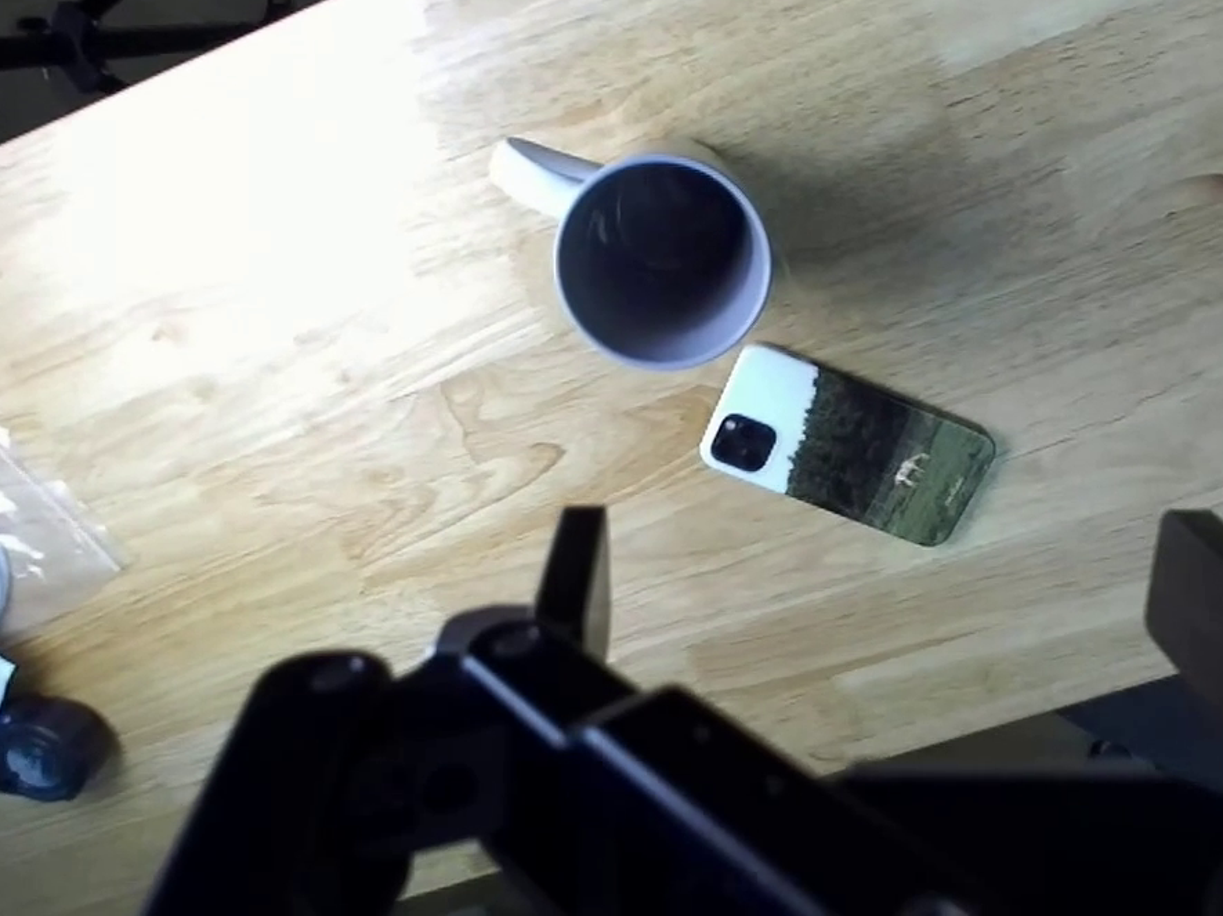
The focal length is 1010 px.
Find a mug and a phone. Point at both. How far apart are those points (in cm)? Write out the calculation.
Mug: pixel (664, 260), depth ≈ 51.4 cm
Phone: pixel (849, 445), depth ≈ 54.6 cm
Gap in the image plane ≈ 13.7 cm
Depth gap = 54.6 − 51.4 = 3.2 cm
Straight-line distance = √(gap in the image plane² + depth gap²) = √(13.7² + 3.2²) = 14.1 cm
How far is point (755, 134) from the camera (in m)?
0.493
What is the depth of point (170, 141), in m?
0.498
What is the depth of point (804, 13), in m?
0.472
